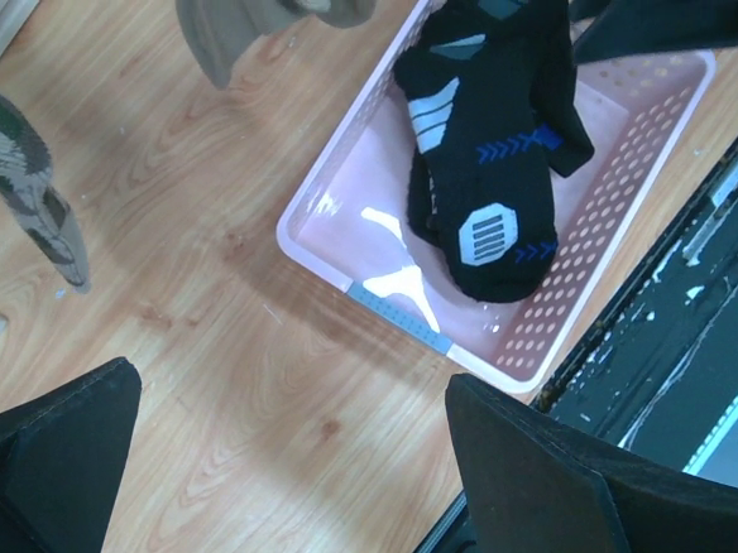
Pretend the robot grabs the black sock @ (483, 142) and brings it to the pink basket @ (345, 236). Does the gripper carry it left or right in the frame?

left

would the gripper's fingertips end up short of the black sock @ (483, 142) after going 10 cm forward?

yes

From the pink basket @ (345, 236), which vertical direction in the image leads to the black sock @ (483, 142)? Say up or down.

up

